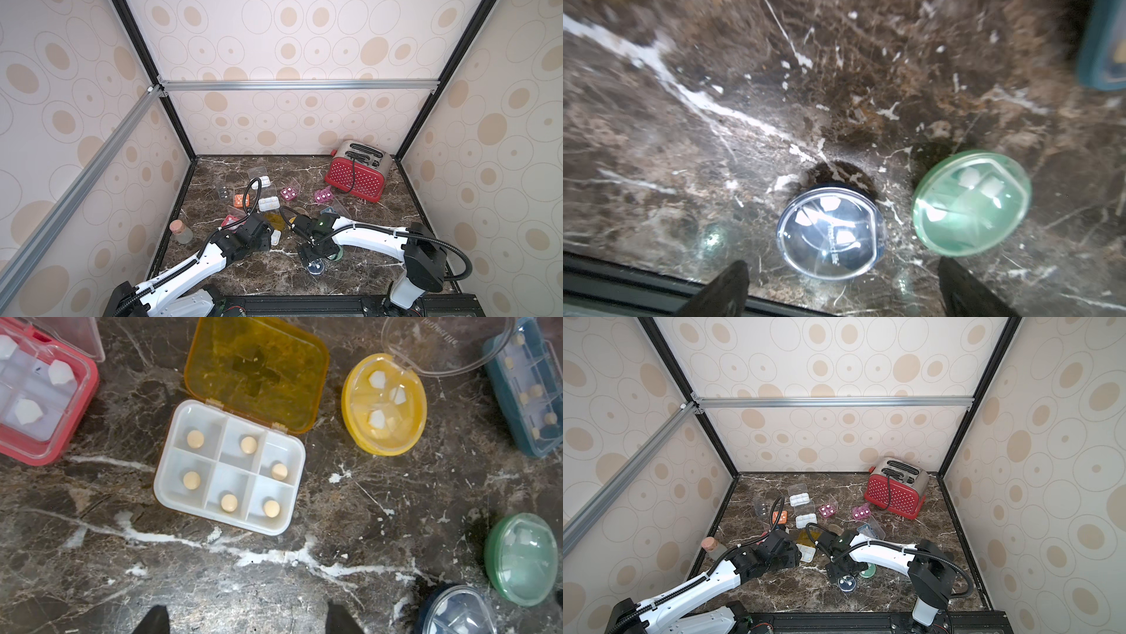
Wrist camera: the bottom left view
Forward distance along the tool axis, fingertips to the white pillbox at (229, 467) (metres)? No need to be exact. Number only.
0.11
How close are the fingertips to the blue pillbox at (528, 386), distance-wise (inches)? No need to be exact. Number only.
13
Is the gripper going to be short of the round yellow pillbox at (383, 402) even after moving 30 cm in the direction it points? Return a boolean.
False
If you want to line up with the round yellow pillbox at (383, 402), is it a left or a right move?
right
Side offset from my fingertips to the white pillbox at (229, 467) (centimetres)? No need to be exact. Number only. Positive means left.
+1
